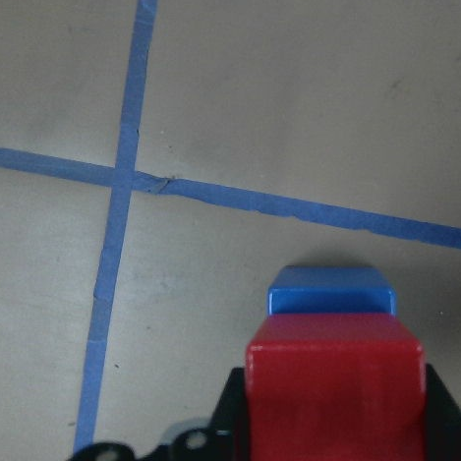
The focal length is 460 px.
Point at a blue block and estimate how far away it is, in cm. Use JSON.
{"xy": [301, 289], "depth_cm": 17.7}
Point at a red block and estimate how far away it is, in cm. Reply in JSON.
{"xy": [336, 379], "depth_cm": 12.9}
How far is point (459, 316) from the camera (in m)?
0.222
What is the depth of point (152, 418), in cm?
23.5
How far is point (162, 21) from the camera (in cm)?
22.1
